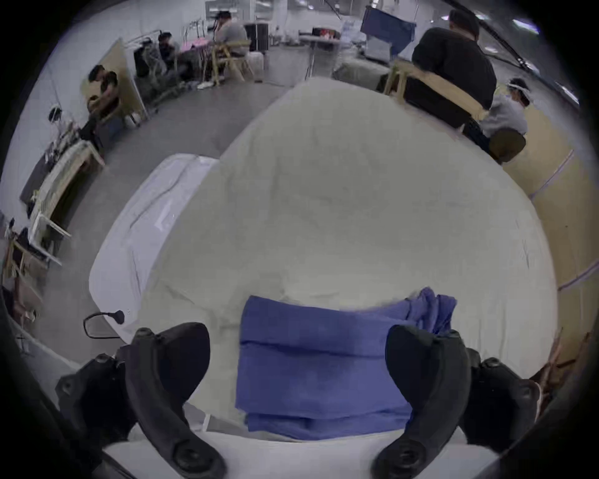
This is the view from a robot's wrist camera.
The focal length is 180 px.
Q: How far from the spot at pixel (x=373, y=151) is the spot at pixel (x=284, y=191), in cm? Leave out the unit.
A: 26.0
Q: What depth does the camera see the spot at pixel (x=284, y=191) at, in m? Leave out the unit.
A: 0.301
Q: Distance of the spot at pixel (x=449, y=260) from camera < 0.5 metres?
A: Yes.
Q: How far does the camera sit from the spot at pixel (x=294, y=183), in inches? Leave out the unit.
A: 12.2
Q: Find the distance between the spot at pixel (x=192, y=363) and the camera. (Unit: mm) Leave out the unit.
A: 63
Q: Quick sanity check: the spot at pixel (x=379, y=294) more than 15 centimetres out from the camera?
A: Yes.
